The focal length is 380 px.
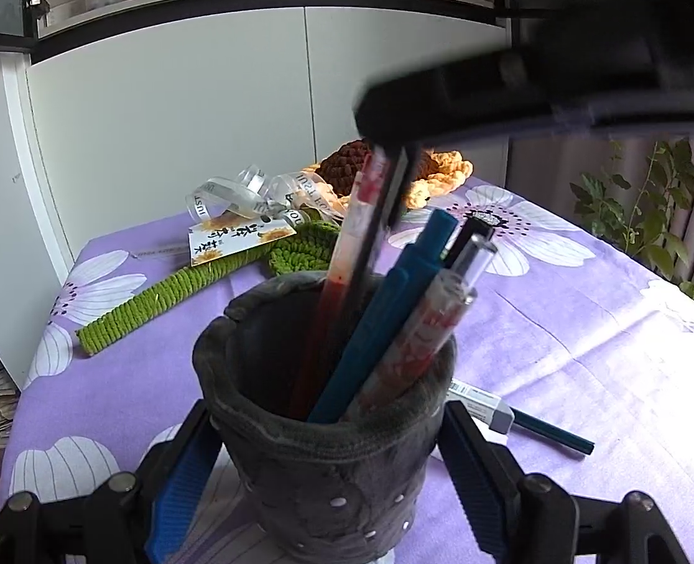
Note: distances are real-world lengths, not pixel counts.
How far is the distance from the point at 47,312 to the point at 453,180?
2.344 feet

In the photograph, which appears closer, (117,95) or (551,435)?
(551,435)

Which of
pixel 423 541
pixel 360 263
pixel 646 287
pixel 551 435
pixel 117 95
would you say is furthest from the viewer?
pixel 117 95

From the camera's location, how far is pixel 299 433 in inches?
2.87

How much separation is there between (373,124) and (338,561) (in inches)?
5.57

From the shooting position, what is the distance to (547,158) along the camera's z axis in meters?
0.855

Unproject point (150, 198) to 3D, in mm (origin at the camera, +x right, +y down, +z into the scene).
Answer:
(-357, -160, 622)

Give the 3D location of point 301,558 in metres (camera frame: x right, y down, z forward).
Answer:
(-0.017, 0.106, 0.117)

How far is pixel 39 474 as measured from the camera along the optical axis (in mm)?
142

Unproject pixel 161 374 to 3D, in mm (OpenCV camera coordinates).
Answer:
(-119, 58, 220)

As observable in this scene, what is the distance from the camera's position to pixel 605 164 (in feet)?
2.260

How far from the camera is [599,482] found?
14.1cm

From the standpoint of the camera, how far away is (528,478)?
0.235 ft

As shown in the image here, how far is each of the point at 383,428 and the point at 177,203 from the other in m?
0.684

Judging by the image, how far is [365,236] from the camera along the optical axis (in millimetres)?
107

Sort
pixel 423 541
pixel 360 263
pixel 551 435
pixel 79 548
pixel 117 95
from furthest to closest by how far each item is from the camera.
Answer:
pixel 117 95
pixel 551 435
pixel 423 541
pixel 360 263
pixel 79 548

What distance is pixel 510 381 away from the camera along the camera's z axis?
20.7cm

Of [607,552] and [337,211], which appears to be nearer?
[607,552]

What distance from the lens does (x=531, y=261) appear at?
332mm

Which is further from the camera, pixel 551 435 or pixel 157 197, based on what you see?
pixel 157 197

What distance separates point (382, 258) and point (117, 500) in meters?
0.301

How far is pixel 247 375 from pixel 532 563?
96 millimetres

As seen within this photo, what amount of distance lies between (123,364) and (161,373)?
0.036 meters
